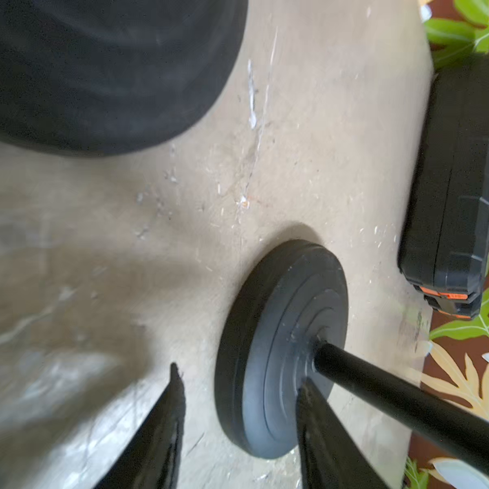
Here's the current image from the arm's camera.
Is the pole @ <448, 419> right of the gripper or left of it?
right

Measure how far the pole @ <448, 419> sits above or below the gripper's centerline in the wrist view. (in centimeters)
1.7 down

